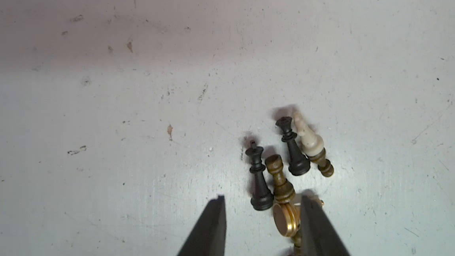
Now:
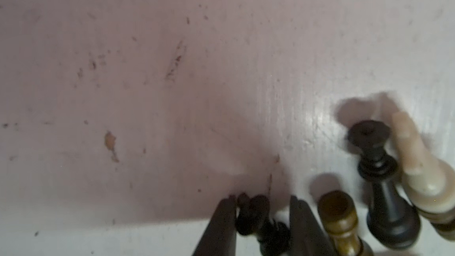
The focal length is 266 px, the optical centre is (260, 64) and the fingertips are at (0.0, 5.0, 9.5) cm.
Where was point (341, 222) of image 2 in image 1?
[273, 164]
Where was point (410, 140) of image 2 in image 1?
[299, 121]
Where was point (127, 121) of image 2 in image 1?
[179, 119]
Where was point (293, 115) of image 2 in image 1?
[251, 115]
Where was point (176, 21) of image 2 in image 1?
[204, 74]
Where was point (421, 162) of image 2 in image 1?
[303, 129]
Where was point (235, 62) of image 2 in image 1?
[227, 91]
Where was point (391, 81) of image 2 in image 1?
[293, 99]
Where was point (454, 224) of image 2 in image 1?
[326, 166]
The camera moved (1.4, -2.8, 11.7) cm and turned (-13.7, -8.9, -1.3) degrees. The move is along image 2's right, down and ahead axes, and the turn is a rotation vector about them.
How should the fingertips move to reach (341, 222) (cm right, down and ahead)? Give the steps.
Match in image 1: (273, 164)
Lens distortion: small
Without the rotation = (273, 164) rotated by (13.7, 8.9, 1.3) degrees = (312, 98)
Disparity in y = 98 − 222 = -124 px
Pixels from centre = 98 − 64 = 34 px
Depth = (focal length × move down − pixels from centre × move ahead) / disparity = (266 × (-2.8) − 34 × 11.7) / (-124) = (-744.8 − 397.8) / (-124) = -1142.6 / (-124) = 9.2 cm
Right of the camera ≈ 2.8 cm
Down from the camera ≈ 5.1 cm
Offset = (right, down, depth) − fingertips = (2.8, 5.1, 9.2) − (0.0, 5.0, 9.5) = (2.8, 0.1, -0.3) cm
Between the fingers? maybe
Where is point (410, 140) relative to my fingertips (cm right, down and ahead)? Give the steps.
Match in image 1: (299, 121)
Lens distortion: small
Without the rotation = (299, 121) rotated by (13.7, 8.9, 1.3) degrees = (341, 59)
Disparity in y = 59 − 140 = -81 px
Pixels from centre = 59 − 64 = -5 px
Depth = (focal length × move down − pixels from centre × move ahead) / disparity = (266 × (-2.8) − (-5) × 11.7) / (-81) = (-744.8 − (-58.5)) / (-81) = -686.3 / (-81) = 8.5 cm
Right of the camera = (x − centre x) × depth / focal length = (410 − 260) × 8.5 / 266 = 4.8 cm
Down from the camera = (y − centre y) × depth / focal length = (140 − 64) × 8.5 / 266 = 2.4 cm
Offset = (right, down, depth) − fingertips = (4.8, 2.4, 8.5) − (0.0, 5.0, 9.5) = (4.8, -2.6, -1.0) cm
Between the fingers? no
